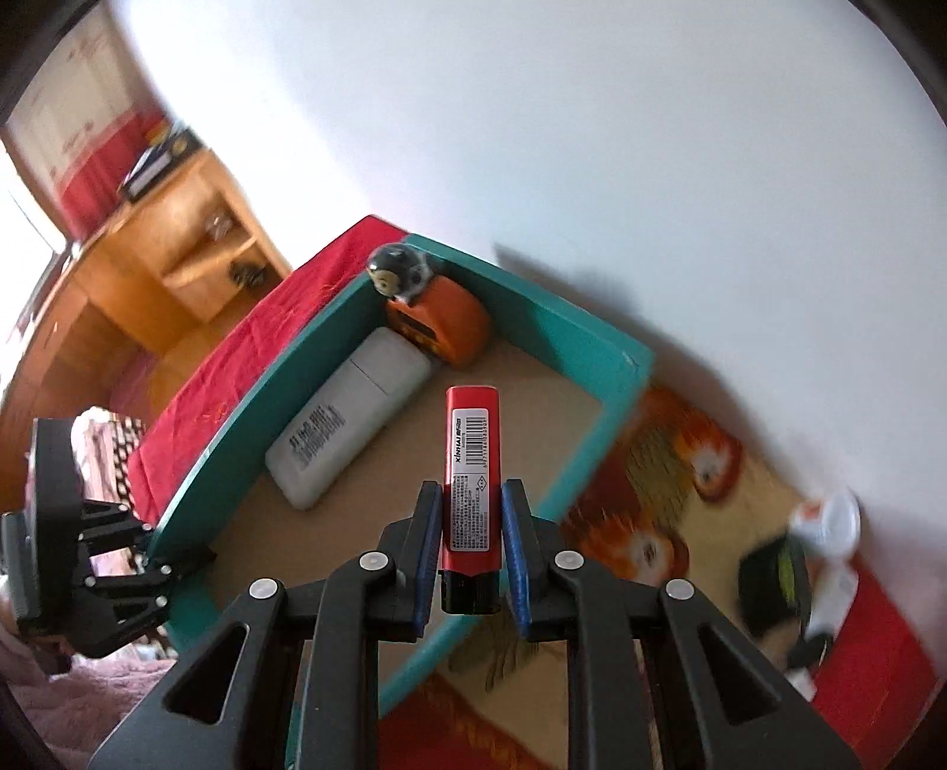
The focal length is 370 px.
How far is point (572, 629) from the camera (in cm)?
6.5
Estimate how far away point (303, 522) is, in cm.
21.4
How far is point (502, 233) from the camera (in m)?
0.24
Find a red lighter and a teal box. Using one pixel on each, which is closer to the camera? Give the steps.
Red lighter: pixel (471, 474), depth ≈ 11.2 cm
Teal box: pixel (592, 350), depth ≈ 19.3 cm
Depths: 11.2 < 19.3
Closer to the camera: red lighter
